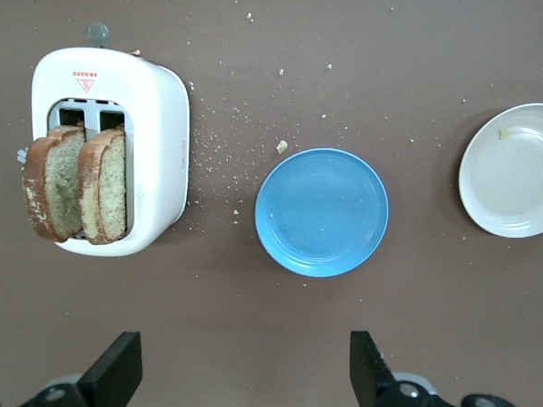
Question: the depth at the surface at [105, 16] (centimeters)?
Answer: 48.4 cm

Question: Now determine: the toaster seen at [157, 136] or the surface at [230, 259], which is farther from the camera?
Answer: the surface at [230, 259]

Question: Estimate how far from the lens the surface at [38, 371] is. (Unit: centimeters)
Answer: 61.3 cm

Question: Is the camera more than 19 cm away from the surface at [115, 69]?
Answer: yep

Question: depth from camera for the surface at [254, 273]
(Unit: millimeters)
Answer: 573 mm

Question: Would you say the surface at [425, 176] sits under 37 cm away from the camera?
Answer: nope

